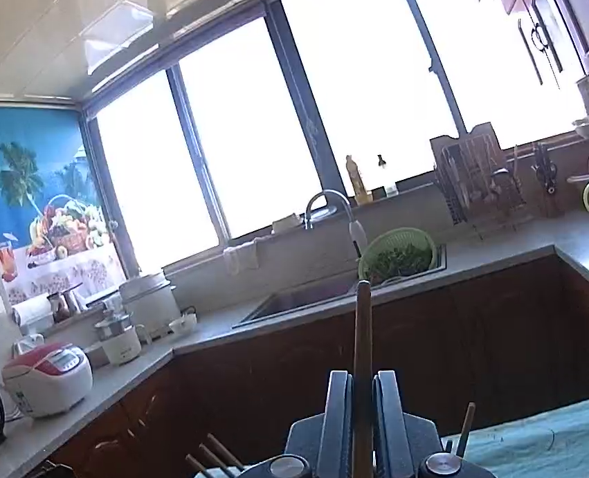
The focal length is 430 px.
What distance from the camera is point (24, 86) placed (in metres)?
1.722

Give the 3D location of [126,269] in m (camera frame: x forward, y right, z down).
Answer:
(2.283, -0.958, 0.156)

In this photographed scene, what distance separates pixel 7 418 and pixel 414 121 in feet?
6.390

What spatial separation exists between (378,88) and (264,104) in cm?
53.6

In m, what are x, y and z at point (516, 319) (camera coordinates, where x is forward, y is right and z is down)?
(1.067, 0.621, 0.224)

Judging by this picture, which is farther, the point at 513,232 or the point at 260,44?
the point at 260,44

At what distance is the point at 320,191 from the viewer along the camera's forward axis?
174.8 centimetres

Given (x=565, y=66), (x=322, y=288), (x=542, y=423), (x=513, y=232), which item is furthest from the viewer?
(x=322, y=288)

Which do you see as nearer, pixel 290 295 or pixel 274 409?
pixel 274 409

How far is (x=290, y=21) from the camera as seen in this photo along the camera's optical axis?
182.2cm

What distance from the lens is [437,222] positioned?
1600mm

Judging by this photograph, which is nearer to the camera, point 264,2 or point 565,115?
point 565,115

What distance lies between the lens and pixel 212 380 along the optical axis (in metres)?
1.475

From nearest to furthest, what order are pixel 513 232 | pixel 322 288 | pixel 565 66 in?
pixel 565 66 < pixel 513 232 < pixel 322 288

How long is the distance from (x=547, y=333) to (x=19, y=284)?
2.010 m

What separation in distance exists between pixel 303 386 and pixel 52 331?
107.4 centimetres

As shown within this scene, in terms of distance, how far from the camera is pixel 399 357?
1210 millimetres

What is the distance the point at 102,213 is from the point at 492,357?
207.4 cm

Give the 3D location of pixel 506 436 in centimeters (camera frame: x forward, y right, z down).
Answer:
(43.7, 25.6, 24.3)

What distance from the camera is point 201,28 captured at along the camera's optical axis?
6.386 ft

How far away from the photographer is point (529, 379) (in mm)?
1067

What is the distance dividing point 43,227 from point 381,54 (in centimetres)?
174.2

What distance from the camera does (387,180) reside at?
174.9 centimetres
